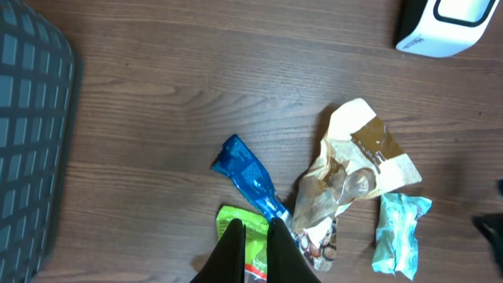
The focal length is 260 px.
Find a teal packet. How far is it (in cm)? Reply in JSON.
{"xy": [404, 207], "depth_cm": 38.2}
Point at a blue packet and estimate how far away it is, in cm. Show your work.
Pixel: (236, 164)
Edges: (243, 195), (268, 174)
Apparent size = √((268 - 243)² + (195 - 174)²) = 33 px
Physical size ≈ 4.6 cm
Depth = focal length · physical size / apparent size = 260 · 4.6 / 33 = 36.2 cm
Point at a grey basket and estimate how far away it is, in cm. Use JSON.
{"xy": [39, 91], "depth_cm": 26.2}
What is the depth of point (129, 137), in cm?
37.0
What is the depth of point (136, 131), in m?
0.370
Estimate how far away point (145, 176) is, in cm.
37.6
